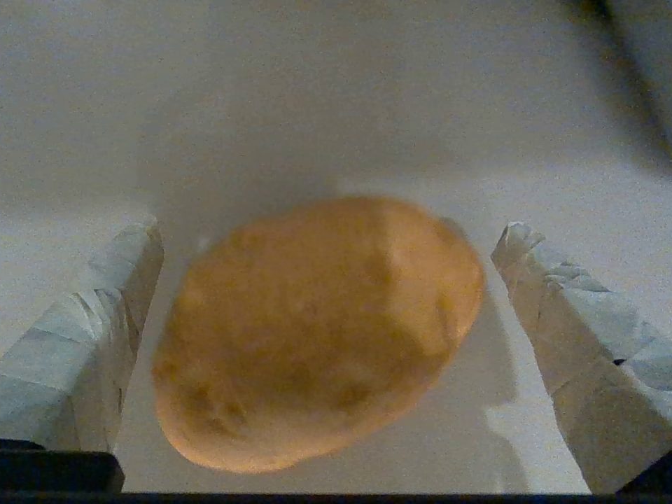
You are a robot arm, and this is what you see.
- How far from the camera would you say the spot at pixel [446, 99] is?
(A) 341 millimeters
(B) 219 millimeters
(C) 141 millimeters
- (B) 219 millimeters
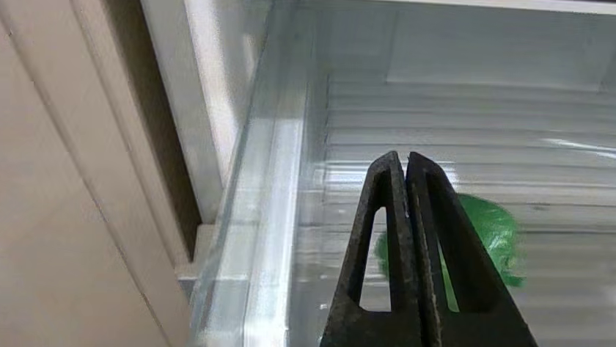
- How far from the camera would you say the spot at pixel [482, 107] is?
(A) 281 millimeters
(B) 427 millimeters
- (B) 427 millimeters
